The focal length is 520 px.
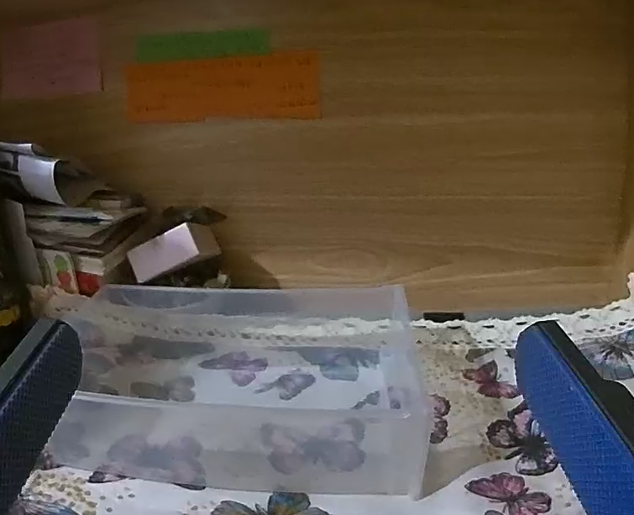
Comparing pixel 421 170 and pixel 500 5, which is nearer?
pixel 500 5

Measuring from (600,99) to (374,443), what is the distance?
0.392 m

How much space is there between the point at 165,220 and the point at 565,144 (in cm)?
40.2

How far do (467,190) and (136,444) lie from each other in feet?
1.238

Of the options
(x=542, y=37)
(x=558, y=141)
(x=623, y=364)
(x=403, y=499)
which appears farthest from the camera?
(x=558, y=141)

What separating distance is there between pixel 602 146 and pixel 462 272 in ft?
0.647

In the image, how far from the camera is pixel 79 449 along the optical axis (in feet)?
1.007

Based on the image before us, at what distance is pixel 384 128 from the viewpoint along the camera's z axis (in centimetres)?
48.7

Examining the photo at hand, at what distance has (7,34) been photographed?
1.609ft

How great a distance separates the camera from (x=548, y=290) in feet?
1.719

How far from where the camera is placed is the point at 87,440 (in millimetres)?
302

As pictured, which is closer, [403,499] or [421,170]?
[403,499]

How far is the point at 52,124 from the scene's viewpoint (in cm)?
52.8

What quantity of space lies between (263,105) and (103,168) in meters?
0.199

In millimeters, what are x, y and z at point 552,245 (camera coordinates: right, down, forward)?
(248, -6, 506)

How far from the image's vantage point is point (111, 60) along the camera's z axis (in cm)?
49.2

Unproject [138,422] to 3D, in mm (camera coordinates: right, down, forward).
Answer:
(-105, 102, 289)

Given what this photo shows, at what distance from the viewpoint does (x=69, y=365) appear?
10.1cm

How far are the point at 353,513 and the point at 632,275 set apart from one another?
0.321 meters

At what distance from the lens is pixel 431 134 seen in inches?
19.02

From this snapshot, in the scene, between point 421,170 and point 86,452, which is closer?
point 86,452

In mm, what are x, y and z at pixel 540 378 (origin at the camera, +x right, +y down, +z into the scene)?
(47, 27, 101)

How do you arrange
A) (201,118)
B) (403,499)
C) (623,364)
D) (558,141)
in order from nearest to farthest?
(403,499)
(623,364)
(558,141)
(201,118)
